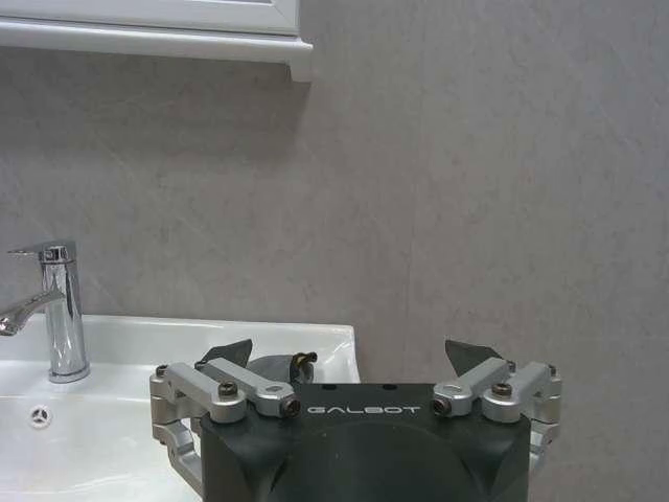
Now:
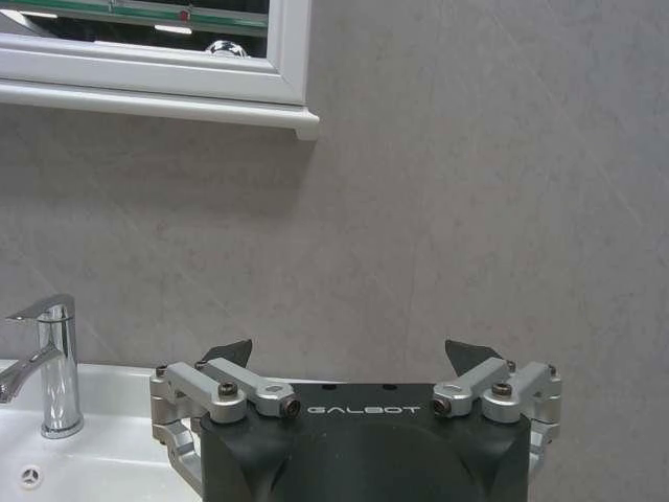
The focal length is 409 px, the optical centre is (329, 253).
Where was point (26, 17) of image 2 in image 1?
out of view
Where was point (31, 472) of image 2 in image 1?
[40, 412]
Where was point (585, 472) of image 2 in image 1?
[591, 410]
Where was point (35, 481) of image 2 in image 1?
[44, 421]
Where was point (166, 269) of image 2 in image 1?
[166, 217]
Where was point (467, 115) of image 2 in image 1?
[462, 51]
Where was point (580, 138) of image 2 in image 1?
[576, 71]
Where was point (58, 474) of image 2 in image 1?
[67, 414]
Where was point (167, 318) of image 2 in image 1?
[169, 266]
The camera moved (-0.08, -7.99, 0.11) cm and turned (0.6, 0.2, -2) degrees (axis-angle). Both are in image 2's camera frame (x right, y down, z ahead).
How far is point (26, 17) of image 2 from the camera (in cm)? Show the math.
Match in image 1: out of view, so can't triangulate
Depth: about 48.0 cm
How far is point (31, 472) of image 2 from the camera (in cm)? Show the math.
Match in image 1: (40, 412)
Lens distortion: small
Without the rotation = (40, 412) rotated by (-0.6, -0.2, 2) degrees = (31, 407)
Disparity in y = 407 - 472 = -65 px
Pixels from centre = 407 - 253 = 154 px
Depth = (focal length * move down - pixels from centre * move ahead) / disparity = (409 * (-7.99) - 154 * 0.11) / (-65) = (-3267.91 - 16.94) / (-65) = -3284.85 / (-65) = 50.5 cm
